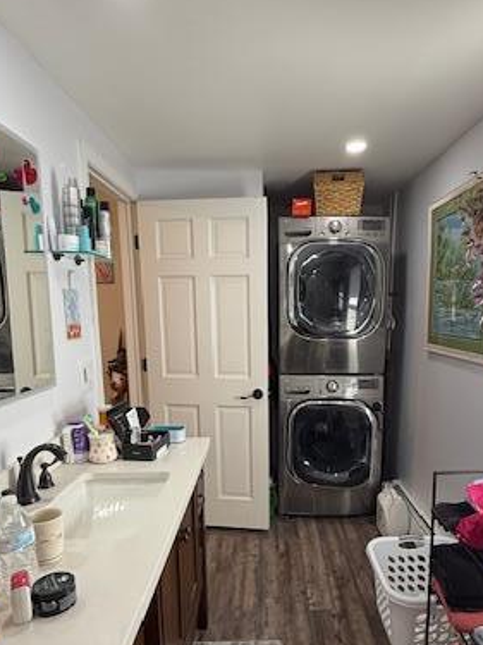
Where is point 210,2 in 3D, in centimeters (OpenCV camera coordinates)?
(-8, -91, 149)

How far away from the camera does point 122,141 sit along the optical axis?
8.75 ft

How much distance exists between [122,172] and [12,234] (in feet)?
4.48

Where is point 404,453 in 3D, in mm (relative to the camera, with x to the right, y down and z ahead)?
(1223, 987, 3142)

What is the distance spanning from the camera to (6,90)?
1643mm

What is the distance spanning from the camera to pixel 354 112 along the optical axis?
220cm

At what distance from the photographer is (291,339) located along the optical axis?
3.06 metres

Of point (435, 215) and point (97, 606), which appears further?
point (435, 215)

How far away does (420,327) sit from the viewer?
293cm

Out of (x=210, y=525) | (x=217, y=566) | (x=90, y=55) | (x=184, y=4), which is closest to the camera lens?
(x=184, y=4)

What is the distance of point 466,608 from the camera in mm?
1334

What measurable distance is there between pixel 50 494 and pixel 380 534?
2255 mm

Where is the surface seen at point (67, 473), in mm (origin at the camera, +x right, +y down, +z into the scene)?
(-620, 560, 1624)

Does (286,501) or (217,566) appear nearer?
(217,566)

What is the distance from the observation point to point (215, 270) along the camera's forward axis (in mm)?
2940

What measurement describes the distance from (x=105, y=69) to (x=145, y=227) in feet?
3.85

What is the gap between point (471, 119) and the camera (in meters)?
2.22

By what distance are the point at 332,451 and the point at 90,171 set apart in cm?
228

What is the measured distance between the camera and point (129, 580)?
973mm

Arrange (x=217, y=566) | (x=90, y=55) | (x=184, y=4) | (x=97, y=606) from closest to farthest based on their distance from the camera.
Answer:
1. (x=97, y=606)
2. (x=184, y=4)
3. (x=90, y=55)
4. (x=217, y=566)

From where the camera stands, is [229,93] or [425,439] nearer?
[229,93]

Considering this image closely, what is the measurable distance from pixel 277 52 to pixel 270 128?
0.70 meters

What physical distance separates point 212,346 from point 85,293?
99cm
